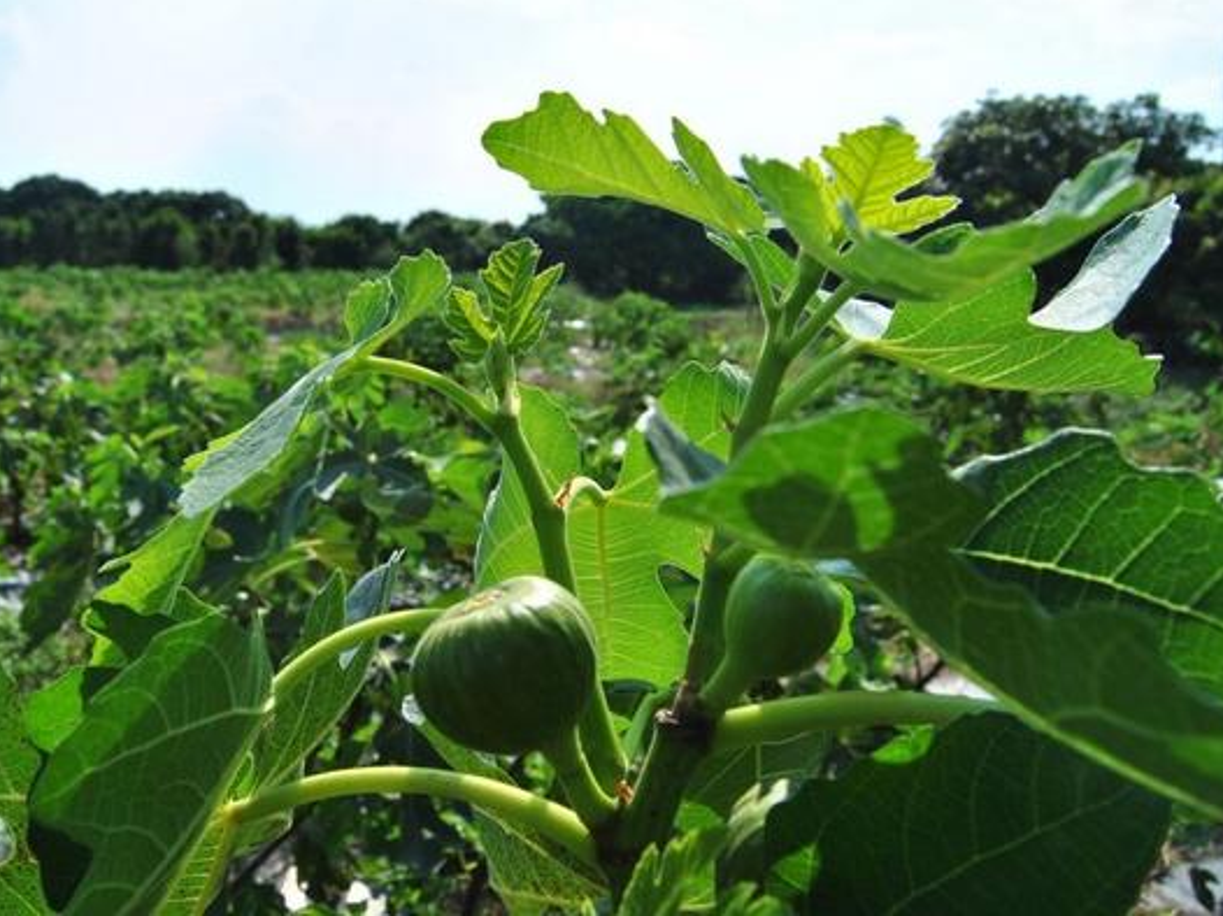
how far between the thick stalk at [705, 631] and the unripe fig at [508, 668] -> Approximately 2.2 inches
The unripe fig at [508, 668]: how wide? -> Approximately 1.7 inches
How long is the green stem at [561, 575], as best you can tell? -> Approximately 4.0 inches
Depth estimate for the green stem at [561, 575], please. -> Approximately 21.0 inches
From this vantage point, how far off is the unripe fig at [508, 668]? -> Approximately 19.2 inches
